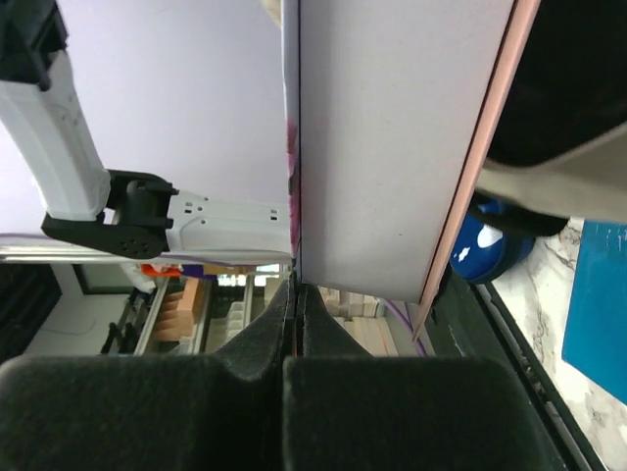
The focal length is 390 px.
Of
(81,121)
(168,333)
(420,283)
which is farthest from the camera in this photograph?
(168,333)

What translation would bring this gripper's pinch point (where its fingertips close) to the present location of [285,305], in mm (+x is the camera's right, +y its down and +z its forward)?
(-3, 0, -36)

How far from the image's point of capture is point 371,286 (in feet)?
0.417

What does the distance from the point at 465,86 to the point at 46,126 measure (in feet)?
1.161

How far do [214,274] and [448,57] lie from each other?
2.997 metres

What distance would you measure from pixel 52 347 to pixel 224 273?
1.498 metres

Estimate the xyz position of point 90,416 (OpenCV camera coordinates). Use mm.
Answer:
(-18, 15, 31)

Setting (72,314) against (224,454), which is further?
(72,314)

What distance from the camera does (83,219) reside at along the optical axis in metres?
0.418

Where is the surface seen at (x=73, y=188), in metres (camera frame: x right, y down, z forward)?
(-0.245, -0.049, 0.385)

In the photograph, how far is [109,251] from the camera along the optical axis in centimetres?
45.5

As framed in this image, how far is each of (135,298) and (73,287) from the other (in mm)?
817

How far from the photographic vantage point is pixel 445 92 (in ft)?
0.283

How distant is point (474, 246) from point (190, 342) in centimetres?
264.6

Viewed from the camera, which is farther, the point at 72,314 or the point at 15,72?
the point at 72,314

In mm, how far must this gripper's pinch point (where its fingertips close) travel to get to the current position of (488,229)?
207

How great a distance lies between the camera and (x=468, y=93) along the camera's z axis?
0.085 meters

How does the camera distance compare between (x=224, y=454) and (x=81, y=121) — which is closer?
(x=224, y=454)

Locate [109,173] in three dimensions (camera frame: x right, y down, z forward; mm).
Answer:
(-252, -78, 464)

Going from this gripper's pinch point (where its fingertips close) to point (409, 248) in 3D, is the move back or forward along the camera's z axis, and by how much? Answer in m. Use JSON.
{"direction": "back", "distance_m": 0.034}

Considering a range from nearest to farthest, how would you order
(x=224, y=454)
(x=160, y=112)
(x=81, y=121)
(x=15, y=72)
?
(x=224, y=454), (x=15, y=72), (x=81, y=121), (x=160, y=112)

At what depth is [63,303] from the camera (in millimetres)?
3357

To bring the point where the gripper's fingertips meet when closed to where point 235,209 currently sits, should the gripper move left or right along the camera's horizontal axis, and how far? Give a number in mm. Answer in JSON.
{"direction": "left", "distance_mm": 95}

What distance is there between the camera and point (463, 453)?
0.029 metres

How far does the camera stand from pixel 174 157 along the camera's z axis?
2.451ft

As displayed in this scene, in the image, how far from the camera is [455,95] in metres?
0.086

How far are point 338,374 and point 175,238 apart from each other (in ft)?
1.516
